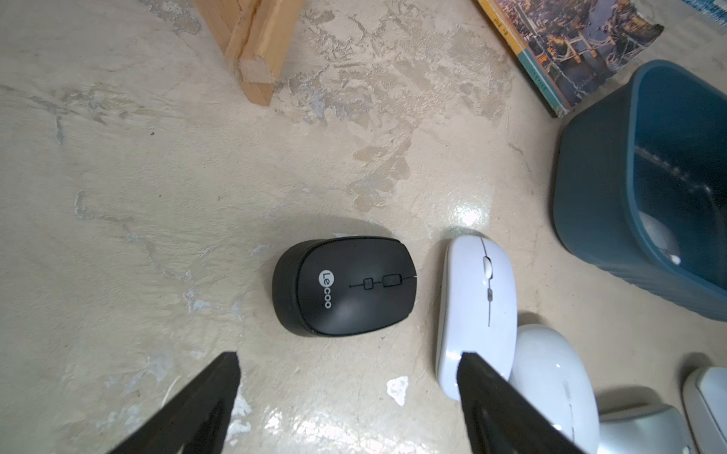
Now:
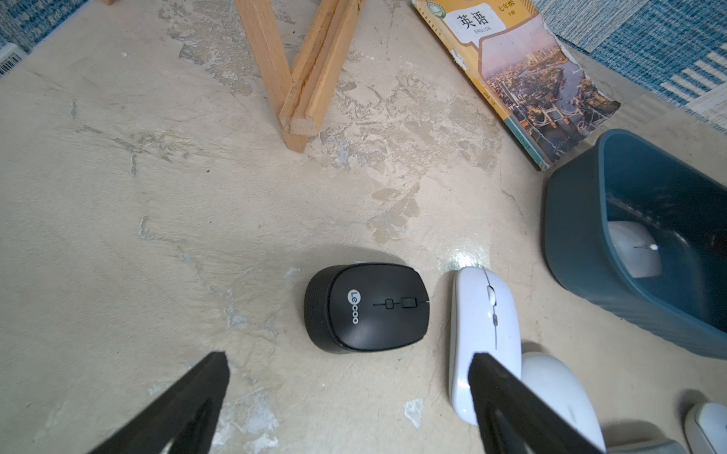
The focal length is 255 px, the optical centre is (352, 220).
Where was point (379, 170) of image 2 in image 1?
[362, 125]
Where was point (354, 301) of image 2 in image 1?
[327, 283]
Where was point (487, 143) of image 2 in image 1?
[495, 85]
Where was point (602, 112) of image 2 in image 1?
[639, 40]
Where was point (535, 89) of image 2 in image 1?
[559, 12]
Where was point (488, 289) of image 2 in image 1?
[484, 260]
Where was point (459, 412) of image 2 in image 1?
[445, 389]
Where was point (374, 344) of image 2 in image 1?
[352, 328]
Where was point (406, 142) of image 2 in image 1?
[396, 87]
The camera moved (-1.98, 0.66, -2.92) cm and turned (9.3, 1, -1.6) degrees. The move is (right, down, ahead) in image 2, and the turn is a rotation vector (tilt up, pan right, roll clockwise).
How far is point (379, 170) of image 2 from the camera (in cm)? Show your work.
Same point in image 1: (362, 125)
Lens distortion: small
With the camera's turn undone = (362, 125) rotated by (-9.3, -1, 1.6) degrees = (359, 170)
Shift in x = 359 - 379 = -20 px
Pixels from centre = 359 - 352 = 7 px
Depth = (focal length * move right - pixels from centre * move ahead) / shift = (255 * (-1.98) - 7 * (-2.92)) / (-20) = (-504.9 - (-20.44)) / (-20) = -484.46 / (-20) = 24.2 cm
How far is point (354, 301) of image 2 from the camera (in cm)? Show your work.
Same point in image 1: (327, 283)
Lens distortion: small
With the camera's turn undone = (327, 283) rotated by (-9.3, -1, 1.6) degrees = (319, 328)
Shift in x = 319 - 354 = -35 px
Pixels from centre = 319 - 352 = -33 px
Depth = (focal length * move right - pixels from centre * move ahead) / shift = (255 * (-1.98) - (-33) * (-2.92)) / (-35) = (-504.9 - 96.36) / (-35) = -601.26 / (-35) = 17.2 cm
